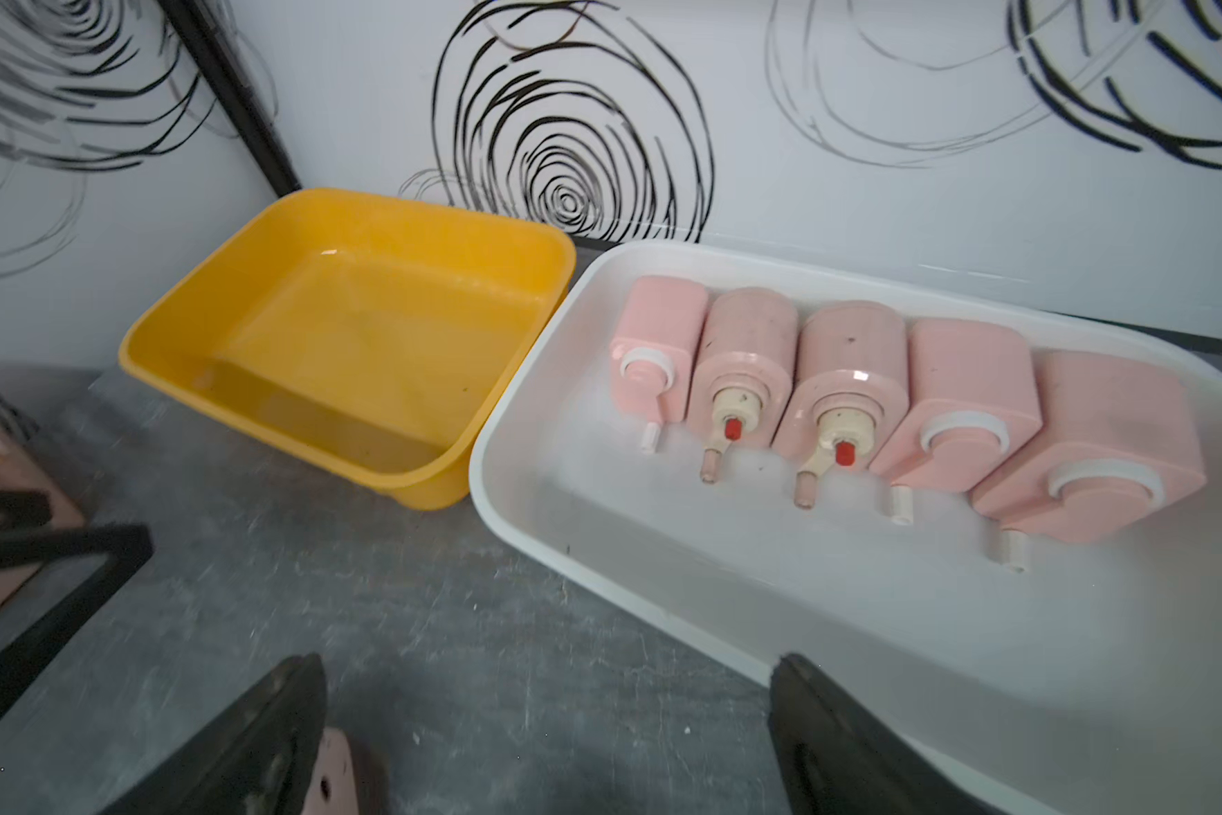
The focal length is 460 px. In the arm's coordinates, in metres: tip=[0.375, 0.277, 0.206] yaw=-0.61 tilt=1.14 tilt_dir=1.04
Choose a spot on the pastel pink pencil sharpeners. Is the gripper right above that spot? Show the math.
Pastel pink pencil sharpeners: at (964, 375)
Going straight down, the gripper lands at: (612, 757)
Error right in the picture ≈ 0.197 m
Error up in the picture ≈ 0.144 m
Picture right, in the arm's axes = (cos(yaw), sin(yaw)) = (cos(-0.61), sin(-0.61)) = (0.820, -0.573)
Picture up, in the arm's axes = (-sin(yaw), cos(yaw)) = (0.573, 0.820)
Move = error right * picture right + error up * picture up = 0.197 * (0.820, -0.573) + 0.144 * (0.573, 0.820) = (0.244, 0.005) m
New position = tip + move = (0.375, 0.277) + (0.244, 0.005) = (0.619, 0.282) m
Distance to move = sqrt(0.244^2 + 0.005^2) = 0.244 m
Lined up (within 0.02 m)? 0.244 >= 0.02, so no
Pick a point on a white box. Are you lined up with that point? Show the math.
White box: at (497, 473)
Going straight down, the gripper lands at: (612, 757)
Error right in the picture ≈ -0.056 m
Error up in the picture ≈ 0.131 m
Picture right, in the arm's axes = (cos(yaw), sin(yaw)) = (cos(-0.61), sin(-0.61)) = (0.820, -0.573)
Picture up, in the arm's axes = (-sin(yaw), cos(yaw)) = (0.573, 0.820)
Move = error right * picture right + error up * picture up = -0.056 * (0.820, -0.573) + 0.131 * (0.573, 0.820) = (0.029, 0.140) m
New position = tip + move = (0.375, 0.277) + (0.029, 0.140) = (0.404, 0.417) m
Distance to move = sqrt(0.029^2 + 0.140^2) = 0.143 m
Lined up (within 0.02 m)? 0.143 >= 0.02, so no
